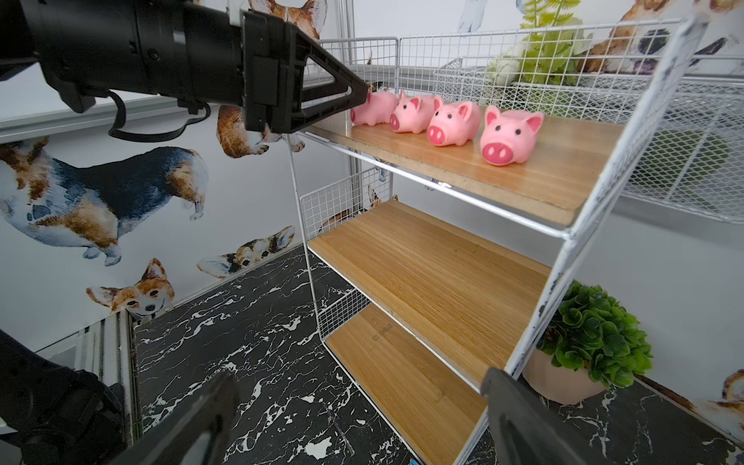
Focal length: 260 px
- If someone denied that the potted plant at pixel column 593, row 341 is nearer the camera than the pink pig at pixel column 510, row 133, would they be right or wrong?
- right
- Is the potted plant inside a full-height crop that spans from the image's left edge to the gripper?
- no
- If the camera's far clipping plane were pulled steadily inward, which of the pink pig or the potted plant would get clipped first?
- the potted plant
